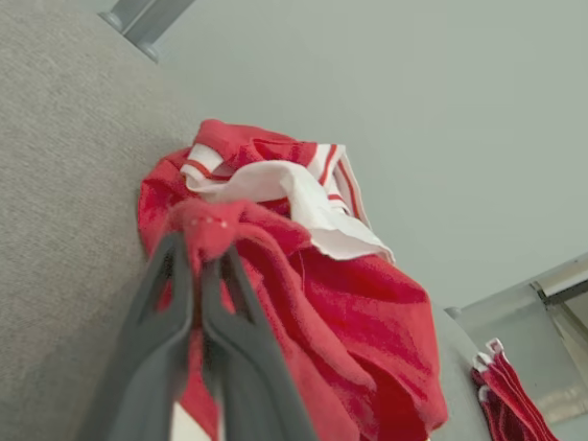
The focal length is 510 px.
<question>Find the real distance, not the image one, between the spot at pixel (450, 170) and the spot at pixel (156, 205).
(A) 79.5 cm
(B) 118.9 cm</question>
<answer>(A) 79.5 cm</answer>
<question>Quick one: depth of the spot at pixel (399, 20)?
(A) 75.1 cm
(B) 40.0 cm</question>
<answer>(A) 75.1 cm</answer>
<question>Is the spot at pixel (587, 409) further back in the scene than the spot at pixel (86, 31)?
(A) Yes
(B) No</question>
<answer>(A) Yes</answer>
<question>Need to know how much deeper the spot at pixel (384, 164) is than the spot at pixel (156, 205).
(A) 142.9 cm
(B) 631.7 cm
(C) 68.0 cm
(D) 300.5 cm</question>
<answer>(C) 68.0 cm</answer>
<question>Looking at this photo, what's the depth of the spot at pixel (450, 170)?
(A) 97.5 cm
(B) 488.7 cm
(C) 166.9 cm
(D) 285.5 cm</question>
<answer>(A) 97.5 cm</answer>
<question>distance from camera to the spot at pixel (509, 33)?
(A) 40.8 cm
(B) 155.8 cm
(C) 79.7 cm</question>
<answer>(C) 79.7 cm</answer>
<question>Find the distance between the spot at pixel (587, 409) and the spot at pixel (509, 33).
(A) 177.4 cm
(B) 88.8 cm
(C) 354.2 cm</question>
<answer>(C) 354.2 cm</answer>
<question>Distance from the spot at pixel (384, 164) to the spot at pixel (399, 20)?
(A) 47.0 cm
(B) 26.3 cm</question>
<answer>(B) 26.3 cm</answer>
